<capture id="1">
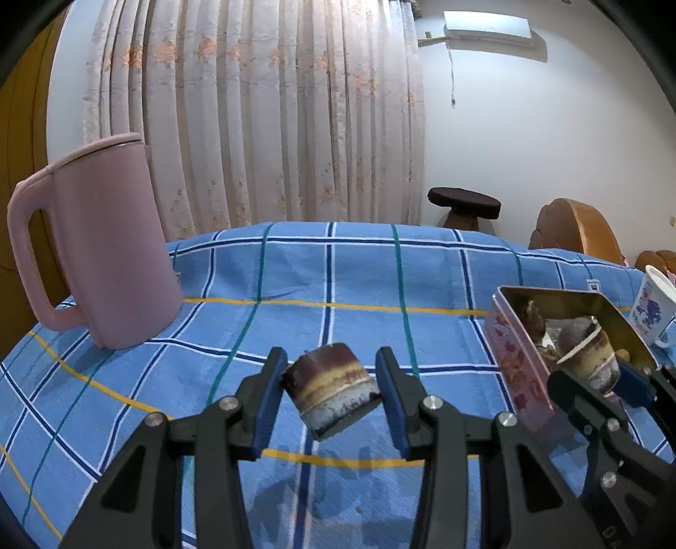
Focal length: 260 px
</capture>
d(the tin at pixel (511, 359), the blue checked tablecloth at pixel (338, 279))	19.4 cm
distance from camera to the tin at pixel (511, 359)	17.2 cm
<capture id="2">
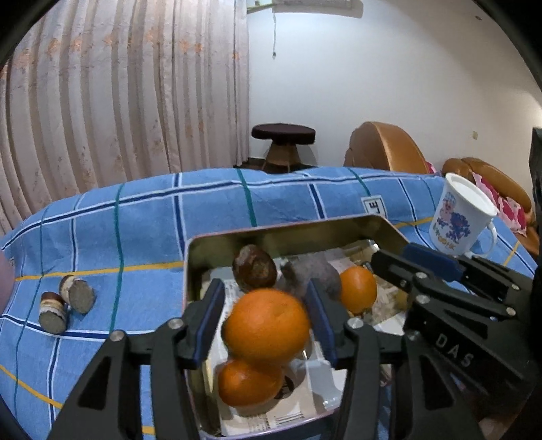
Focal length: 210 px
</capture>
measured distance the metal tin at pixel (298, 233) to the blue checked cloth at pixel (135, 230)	17.3 cm
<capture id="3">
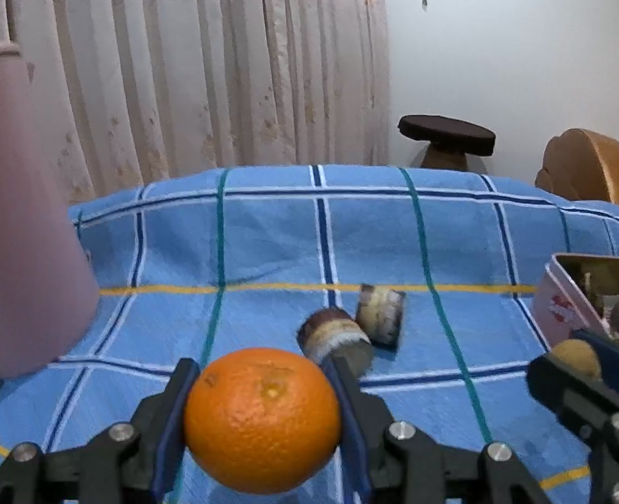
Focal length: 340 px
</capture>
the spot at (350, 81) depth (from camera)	178.3 cm
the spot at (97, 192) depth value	76.5 cm
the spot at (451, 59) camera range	194.6 cm
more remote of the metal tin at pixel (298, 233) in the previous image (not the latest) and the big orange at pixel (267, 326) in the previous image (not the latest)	The metal tin
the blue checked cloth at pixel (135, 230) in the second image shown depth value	19.5 cm
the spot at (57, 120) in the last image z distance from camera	60.2 cm
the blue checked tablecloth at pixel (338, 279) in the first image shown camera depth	28.3 cm
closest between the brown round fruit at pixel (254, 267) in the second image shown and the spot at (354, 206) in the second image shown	The brown round fruit at pixel (254, 267) in the second image shown
